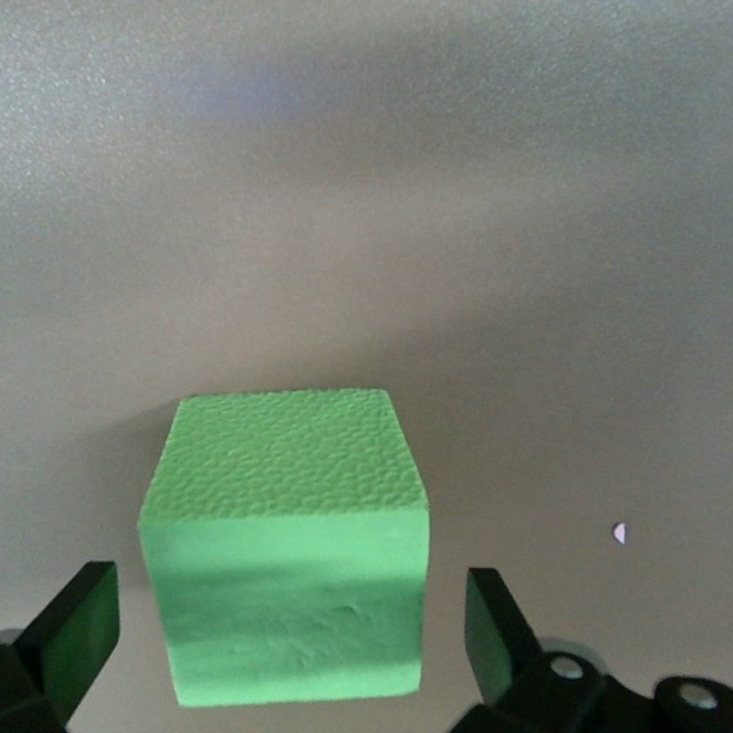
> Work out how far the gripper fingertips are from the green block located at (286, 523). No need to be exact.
5 centimetres
